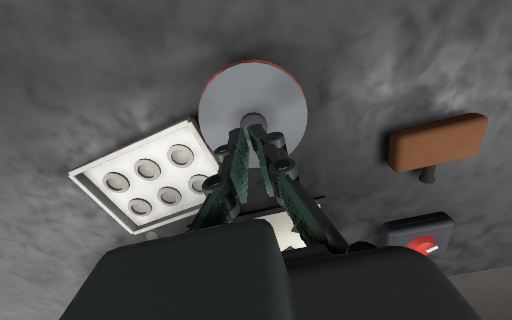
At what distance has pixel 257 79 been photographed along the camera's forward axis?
20.8 cm

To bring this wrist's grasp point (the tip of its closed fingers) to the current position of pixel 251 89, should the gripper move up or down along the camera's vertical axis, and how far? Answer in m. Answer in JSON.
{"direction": "up", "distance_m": 0.062}

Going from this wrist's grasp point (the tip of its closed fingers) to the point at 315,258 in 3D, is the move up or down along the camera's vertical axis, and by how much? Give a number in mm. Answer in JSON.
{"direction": "down", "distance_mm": 35}

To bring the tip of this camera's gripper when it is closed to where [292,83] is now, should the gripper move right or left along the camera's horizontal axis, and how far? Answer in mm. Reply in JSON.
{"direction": "right", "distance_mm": 42}

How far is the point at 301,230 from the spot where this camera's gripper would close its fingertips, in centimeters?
9.6

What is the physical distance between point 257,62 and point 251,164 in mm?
118

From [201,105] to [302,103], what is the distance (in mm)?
110

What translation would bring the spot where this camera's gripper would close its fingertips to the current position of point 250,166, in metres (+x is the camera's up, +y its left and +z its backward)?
(-0.019, 0.003, -0.090)

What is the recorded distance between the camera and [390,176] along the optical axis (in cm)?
31.9

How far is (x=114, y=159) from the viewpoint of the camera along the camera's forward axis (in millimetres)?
282

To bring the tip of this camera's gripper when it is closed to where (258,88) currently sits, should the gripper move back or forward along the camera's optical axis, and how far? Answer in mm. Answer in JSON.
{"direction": "forward", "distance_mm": 40}

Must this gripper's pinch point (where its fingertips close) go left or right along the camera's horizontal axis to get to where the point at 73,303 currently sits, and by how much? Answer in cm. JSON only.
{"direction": "left", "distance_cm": 2.2}

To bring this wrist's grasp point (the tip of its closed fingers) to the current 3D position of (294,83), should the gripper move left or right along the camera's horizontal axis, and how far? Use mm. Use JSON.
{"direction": "right", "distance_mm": 44}

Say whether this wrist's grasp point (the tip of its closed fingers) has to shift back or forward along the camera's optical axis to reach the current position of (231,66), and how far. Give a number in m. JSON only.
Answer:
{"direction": "forward", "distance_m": 0.037}

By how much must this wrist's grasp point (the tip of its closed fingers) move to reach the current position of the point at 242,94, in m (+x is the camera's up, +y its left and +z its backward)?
(0.058, 0.010, -0.042)

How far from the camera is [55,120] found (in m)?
0.261

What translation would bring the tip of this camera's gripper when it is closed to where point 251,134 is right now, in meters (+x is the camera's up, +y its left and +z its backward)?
(0.010, 0.000, 0.006)

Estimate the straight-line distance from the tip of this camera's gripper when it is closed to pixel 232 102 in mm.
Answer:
71

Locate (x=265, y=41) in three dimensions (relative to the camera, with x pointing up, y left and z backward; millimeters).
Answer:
(130, -10, -223)

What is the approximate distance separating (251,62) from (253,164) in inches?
4.62
